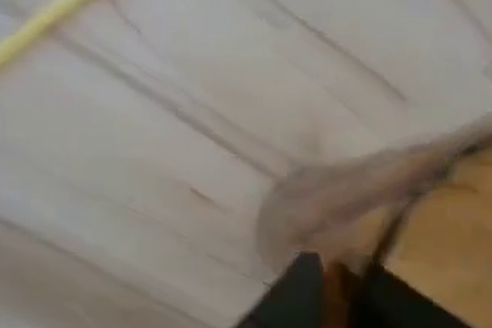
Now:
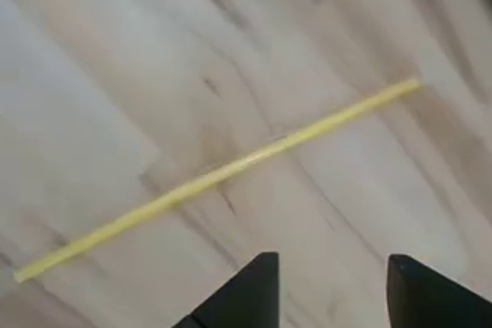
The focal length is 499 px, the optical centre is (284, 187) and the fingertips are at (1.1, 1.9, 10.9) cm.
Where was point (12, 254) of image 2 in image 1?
out of view
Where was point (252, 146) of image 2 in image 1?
out of view
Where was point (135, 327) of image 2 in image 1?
[29, 195]
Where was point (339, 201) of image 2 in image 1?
out of view
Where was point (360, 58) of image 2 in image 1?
out of view
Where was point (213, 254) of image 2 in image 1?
[115, 85]
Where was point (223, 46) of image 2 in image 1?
out of view
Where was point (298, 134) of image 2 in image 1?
out of view
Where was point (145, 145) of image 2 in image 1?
out of view
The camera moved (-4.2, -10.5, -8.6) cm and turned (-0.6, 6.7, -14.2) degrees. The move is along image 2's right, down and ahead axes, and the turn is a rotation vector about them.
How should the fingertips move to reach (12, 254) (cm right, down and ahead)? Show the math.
Same point in image 1: out of view, so can't triangulate
Depth ≈ 25.8 cm
Right of the camera = (x − centre x) × depth ÷ focal length = (12 − 284) × 25.8 ÷ 499 = -14.1 cm
Down from the camera = (y − centre y) × depth ÷ focal length = (254 − 187) × 25.8 ÷ 499 = 3.5 cm
Offset = (right, down, depth) − fingertips = (-14.1, 3.5, 25.8) − (1.1, 1.9, 10.9) = (-15.2, 1.6, 14.9) cm
Would closing now pinch that exact spot? no
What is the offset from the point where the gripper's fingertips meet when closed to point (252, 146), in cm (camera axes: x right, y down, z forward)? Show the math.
Same point in image 1: out of view, so can't triangulate
Depth ≈ 29.2 cm
Right of the camera = (x − centre x) × depth ÷ focal length = (252 − 284) × 29.2 ÷ 499 = -1.9 cm
Down from the camera = (y − centre y) × depth ÷ focal length = (146 − 187) × 29.2 ÷ 499 = -2.4 cm
Offset = (right, down, depth) − fingertips = (-1.9, -2.4, 29.2) − (1.1, 1.9, 10.9) = (-3.0, -4.3, 18.3) cm
Would closing now pinch that exact spot? no
